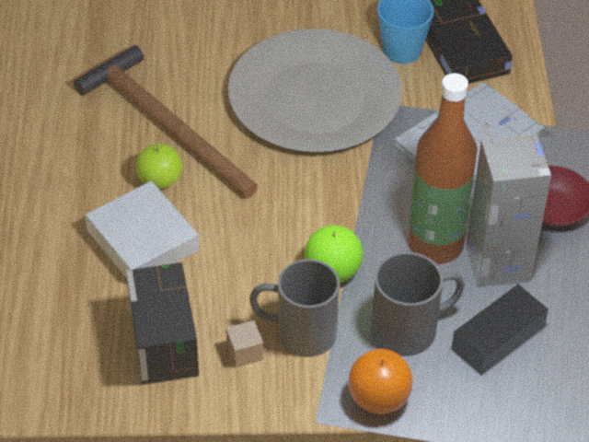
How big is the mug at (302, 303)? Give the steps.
True span ≈ 11.9 cm
Endpoints: (282, 272), (331, 347)
Apparent span = √((331 - 282)² + (347 - 272)²) = 90 px
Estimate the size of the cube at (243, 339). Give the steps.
True span ≈ 5.1 cm
Endpoints: (239, 324), (250, 363)
Apparent span = √((250 - 239)² + (363 - 324)²) = 41 px
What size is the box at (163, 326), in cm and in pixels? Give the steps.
True span ≈ 14.5 cm
Endpoints: (154, 266), (172, 380)
Apparent span = √((172 - 154)² + (380 - 266)²) = 115 px
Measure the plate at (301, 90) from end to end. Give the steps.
True span ≈ 25.0 cm
Endpoints: (228, 90), (401, 90)
Apparent span = 401 - 228 = 173 px
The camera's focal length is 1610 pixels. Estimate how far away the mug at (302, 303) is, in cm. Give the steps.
Depth = focal length × true span / apparent span = 1610 × 11.9 / 90 = 212.9 cm
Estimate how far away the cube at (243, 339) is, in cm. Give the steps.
Depth = focal length × true span / apparent span = 1610 × 5.1 / 41 = 200.3 cm
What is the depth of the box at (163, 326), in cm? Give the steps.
Depth = focal length × true span / apparent span = 1610 × 14.5 / 115 = 203.0 cm
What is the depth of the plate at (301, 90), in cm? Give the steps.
Depth = focal length × true span / apparent span = 1610 × 25.0 / 173 = 232.7 cm
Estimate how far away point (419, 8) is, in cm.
238.5
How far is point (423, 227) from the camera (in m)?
2.102
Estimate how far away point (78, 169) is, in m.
2.252
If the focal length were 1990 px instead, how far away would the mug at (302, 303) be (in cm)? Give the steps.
Depth = focal length × true span / apparent span = 1990 × 11.9 / 90 = 263.1 cm
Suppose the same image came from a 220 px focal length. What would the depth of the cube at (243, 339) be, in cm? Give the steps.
Depth = focal length × true span / apparent span = 220 × 5.1 / 41 = 27.4 cm
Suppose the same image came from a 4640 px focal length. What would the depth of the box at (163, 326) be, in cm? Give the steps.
Depth = focal length × true span / apparent span = 4640 × 14.5 / 115 = 585.0 cm
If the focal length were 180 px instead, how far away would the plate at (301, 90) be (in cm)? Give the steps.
Depth = focal length × true span / apparent span = 180 × 25.0 / 173 = 26.0 cm
